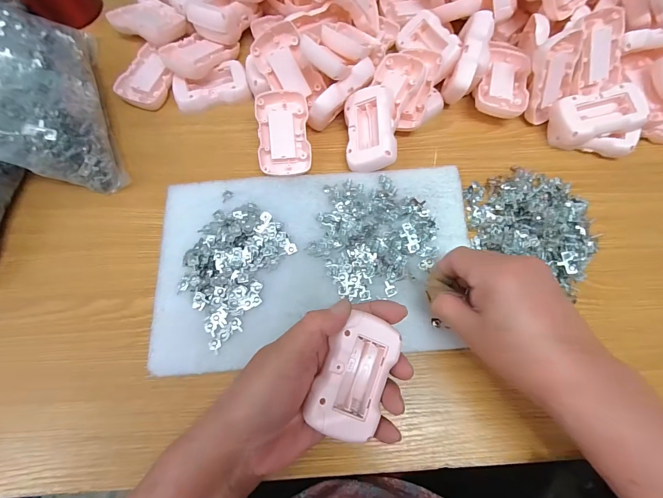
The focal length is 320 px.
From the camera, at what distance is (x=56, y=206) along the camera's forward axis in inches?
13.26

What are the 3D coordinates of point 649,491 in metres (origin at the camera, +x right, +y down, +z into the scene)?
(0.176, 0.133, 0.176)

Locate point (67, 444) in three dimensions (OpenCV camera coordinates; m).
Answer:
(-0.220, 0.163, 0.267)

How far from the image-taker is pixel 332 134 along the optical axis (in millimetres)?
371

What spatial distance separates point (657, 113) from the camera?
1.202 feet

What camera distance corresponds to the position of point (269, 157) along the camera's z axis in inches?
13.35

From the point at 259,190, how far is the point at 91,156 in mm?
162

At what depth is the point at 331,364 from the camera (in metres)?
0.226

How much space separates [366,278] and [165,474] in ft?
0.675

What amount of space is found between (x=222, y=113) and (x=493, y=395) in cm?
40.4

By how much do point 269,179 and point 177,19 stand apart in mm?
259

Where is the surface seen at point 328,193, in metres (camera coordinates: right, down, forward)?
(-0.003, -0.057, 0.332)

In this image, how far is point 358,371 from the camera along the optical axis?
0.781 ft

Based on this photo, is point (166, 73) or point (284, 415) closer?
point (284, 415)

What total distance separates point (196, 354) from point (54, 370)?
126mm

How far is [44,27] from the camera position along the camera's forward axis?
0.336 metres

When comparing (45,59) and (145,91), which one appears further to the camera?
(145,91)

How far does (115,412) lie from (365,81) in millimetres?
398

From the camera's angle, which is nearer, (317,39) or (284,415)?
(284,415)

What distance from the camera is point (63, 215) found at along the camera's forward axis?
33.4 cm

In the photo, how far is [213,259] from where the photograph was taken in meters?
0.302

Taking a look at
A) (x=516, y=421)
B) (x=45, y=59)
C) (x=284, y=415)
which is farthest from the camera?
(x=45, y=59)

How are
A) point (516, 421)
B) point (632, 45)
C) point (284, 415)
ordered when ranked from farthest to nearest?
point (632, 45) > point (516, 421) > point (284, 415)
